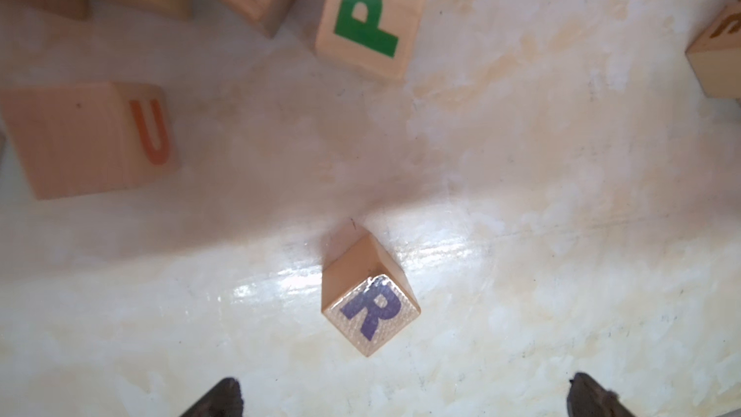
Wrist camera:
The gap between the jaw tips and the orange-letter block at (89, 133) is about 11 cm.
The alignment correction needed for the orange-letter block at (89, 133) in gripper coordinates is 9 cm left and 6 cm up.
